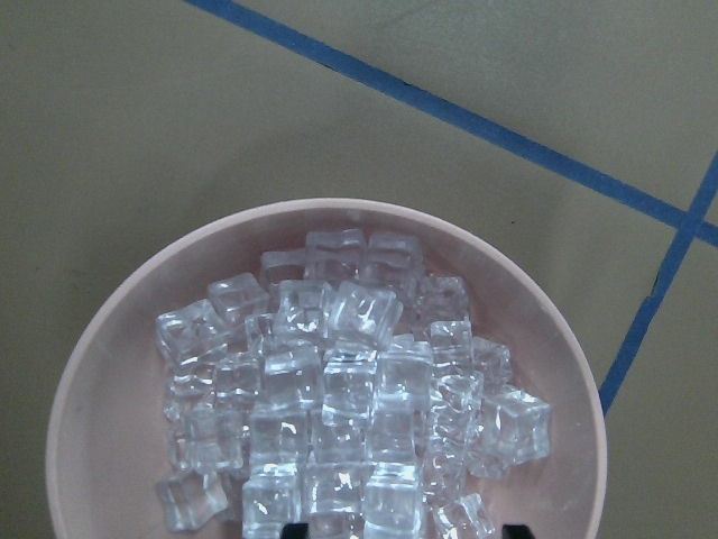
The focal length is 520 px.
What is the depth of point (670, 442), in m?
0.29
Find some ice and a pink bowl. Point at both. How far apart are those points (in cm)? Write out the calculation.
Ice: at (191, 496), depth ≈ 23.5 cm
Pink bowl: at (106, 437), depth ≈ 21.0 cm
Offset across the image ≈ 4.4 cm
Depth offset = 23.5 − 21.0 = 2.5 cm
Total distance = √(offset across the image² + depth offset²) = √(4.4² + 2.5²) = 5.1 cm
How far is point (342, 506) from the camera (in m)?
0.23
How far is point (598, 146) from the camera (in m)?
0.28
